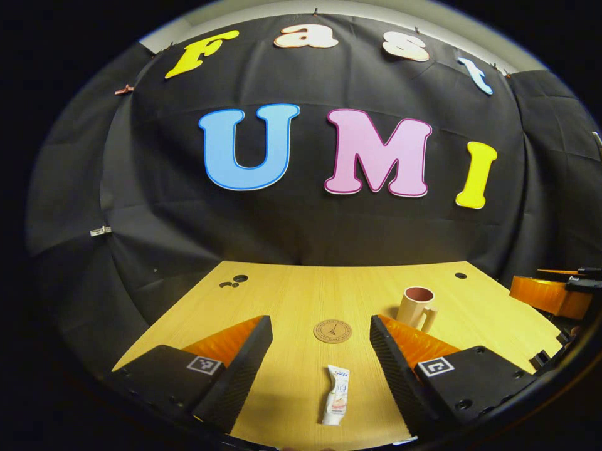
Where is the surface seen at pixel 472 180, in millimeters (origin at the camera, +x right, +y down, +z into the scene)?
(637, -205, 534)

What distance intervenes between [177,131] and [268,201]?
1.556ft

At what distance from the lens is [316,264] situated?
719 mm

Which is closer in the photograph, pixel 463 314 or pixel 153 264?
pixel 463 314

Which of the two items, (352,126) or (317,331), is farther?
(352,126)

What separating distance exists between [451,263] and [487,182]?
0.434m

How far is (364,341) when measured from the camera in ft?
1.150

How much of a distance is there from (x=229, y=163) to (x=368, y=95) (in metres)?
0.518

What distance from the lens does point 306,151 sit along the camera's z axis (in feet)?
1.884

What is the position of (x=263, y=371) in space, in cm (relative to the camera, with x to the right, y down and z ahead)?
(-8.2, 30.6, 27.5)

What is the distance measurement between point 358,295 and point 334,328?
0.161m

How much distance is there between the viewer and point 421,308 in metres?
0.352

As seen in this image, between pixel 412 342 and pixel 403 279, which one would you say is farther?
pixel 403 279

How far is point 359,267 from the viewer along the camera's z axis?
2.339 ft

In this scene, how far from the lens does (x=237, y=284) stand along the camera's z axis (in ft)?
1.941

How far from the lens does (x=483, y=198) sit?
547 millimetres

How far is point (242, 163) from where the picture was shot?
1.921 ft

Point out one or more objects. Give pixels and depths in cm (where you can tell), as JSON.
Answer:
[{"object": "beige cup", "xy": [417, 307], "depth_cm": 35.5}, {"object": "wooden desk", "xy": [299, 294], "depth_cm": 55.0}, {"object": "white toothpaste tube", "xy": [337, 395]}, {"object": "round brown coaster", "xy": [332, 331], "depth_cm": 39.3}]
